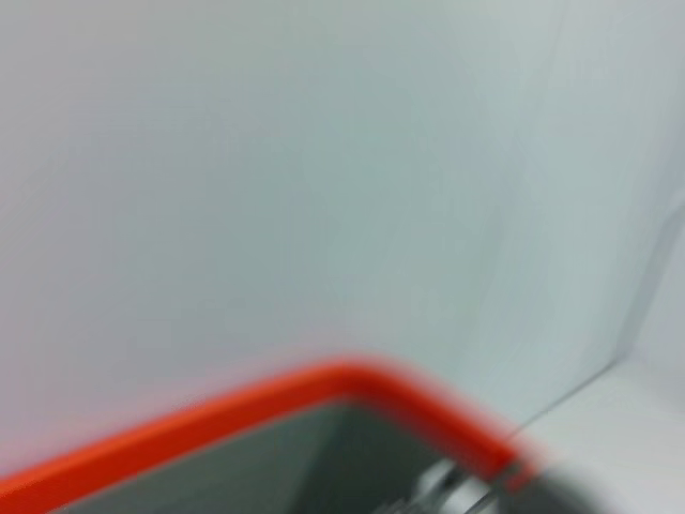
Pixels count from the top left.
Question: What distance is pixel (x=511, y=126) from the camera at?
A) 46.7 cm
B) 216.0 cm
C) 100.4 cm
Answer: A

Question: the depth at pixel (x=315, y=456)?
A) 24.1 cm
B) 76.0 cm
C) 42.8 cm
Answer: C

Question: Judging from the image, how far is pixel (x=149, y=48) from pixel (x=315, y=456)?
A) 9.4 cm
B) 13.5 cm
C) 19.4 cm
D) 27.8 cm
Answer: D

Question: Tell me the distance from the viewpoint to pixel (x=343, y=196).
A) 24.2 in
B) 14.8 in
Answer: B

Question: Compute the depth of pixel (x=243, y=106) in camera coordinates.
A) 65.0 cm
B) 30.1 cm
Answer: B

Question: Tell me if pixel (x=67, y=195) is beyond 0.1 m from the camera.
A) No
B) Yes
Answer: B

